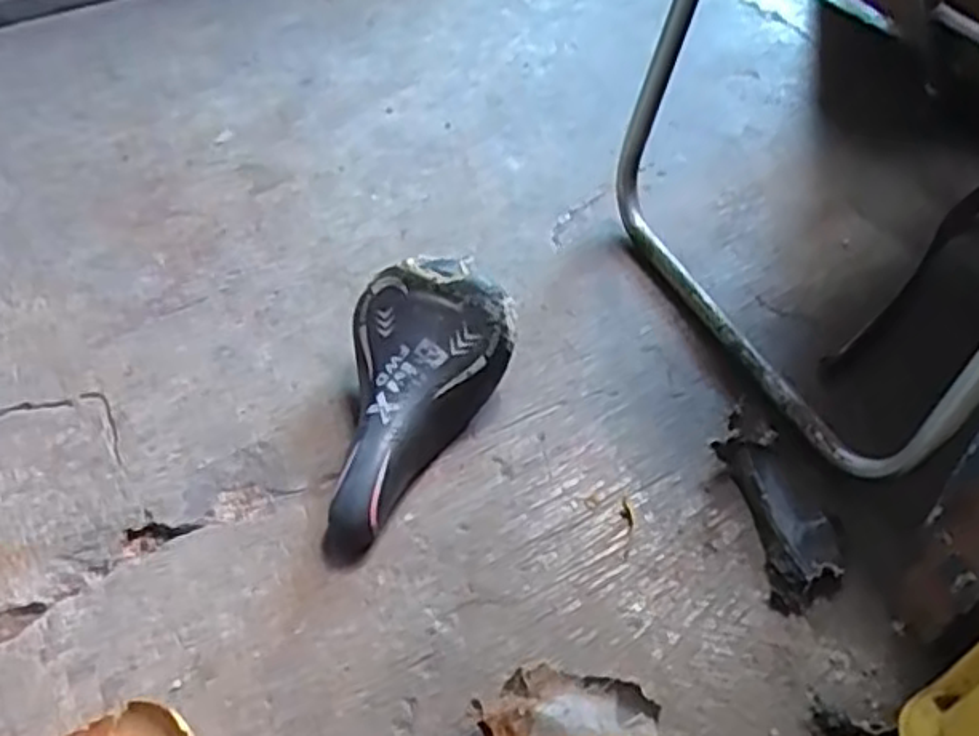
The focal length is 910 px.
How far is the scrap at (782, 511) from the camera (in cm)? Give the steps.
Endpoints: (735, 403), (811, 602)
Physical size ~ 15.9 cm
Size in the image = sqrt((811 - 735)**2 + (602 - 403)**2) = 213 px
Depth = focal length * physical size / size in the image = 910 * 15.9 / 213 = 67.9 cm
